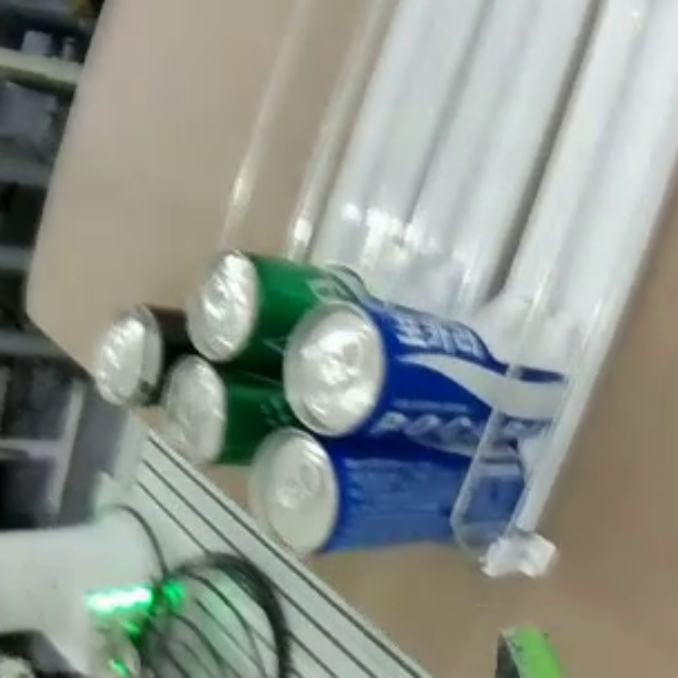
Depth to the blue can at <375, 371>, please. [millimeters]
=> 296 mm.
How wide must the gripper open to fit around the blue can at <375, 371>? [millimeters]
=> 54 mm.
